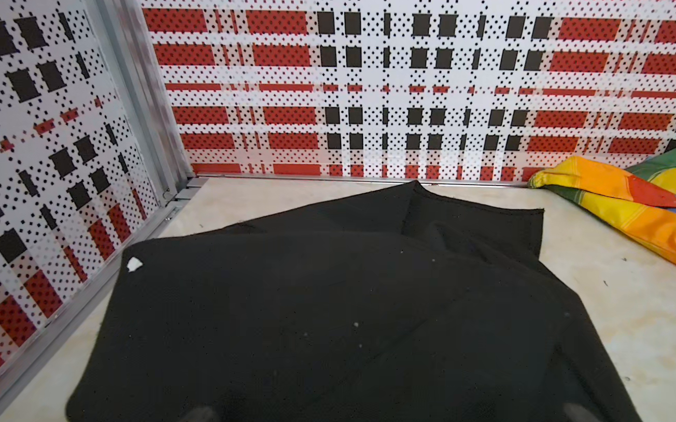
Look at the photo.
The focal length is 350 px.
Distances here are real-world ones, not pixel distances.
the spot at pixel (297, 188) → the spot at pixel (40, 417) length: 28.7 centimetres.
the spot at pixel (488, 57) → the spot at pixel (379, 158) length: 18.4 centimetres.
the spot at pixel (420, 376) → the spot at pixel (386, 217) length: 24.0 centimetres.
farther item, the spot at pixel (446, 142) vs the spot at pixel (386, 217): The spot at pixel (446, 142).
the spot at pixel (379, 158) camera distance: 50.1 centimetres.
viewer distance to the spot at pixel (420, 376): 12.0 centimetres.
greater camera distance (the spot at pixel (40, 417), the spot at pixel (488, 57)): The spot at pixel (488, 57).
